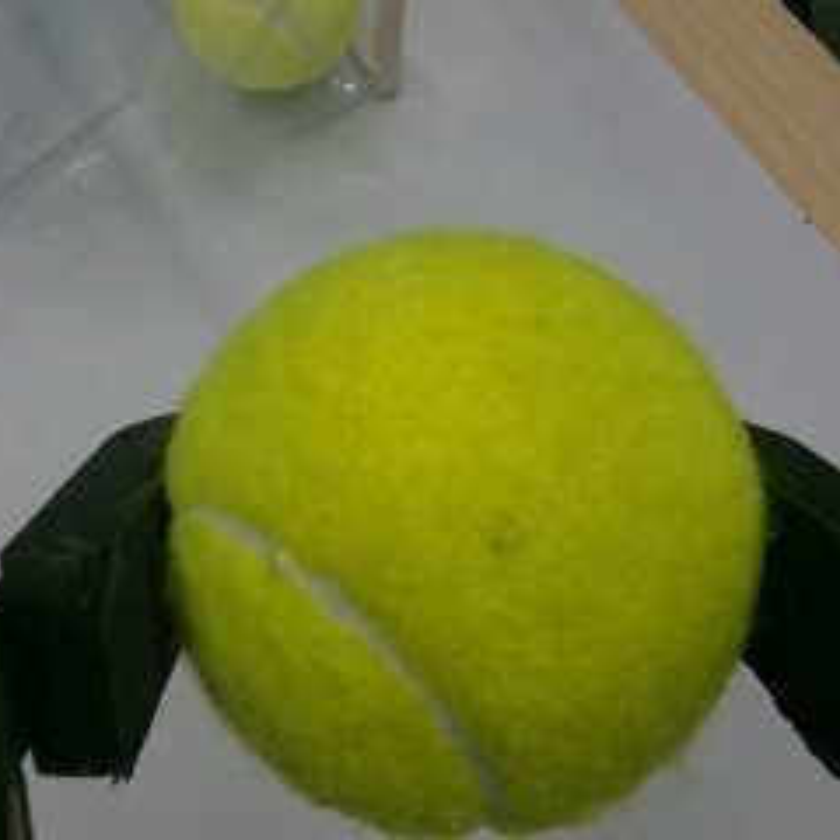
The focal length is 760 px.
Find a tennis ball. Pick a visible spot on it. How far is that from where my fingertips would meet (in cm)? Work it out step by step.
Where the fingertips would meet: at (440, 463), depth ≈ 11.2 cm
Tennis ball: at (271, 43), depth ≈ 25.5 cm
Ahead = object depth − fingertip depth = 25.5 − 11.2 = 14.3 cm
Right of the fingertips ≈ -4.5 cm
Down from the fingertips ≈ -13.3 cm
Total distance = √(ahead² + right² + down²) = √(14.3² + (-4.5)² + (-13.3)²) = 20.0 cm
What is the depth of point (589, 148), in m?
0.310
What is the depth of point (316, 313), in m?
0.077
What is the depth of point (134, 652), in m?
0.074
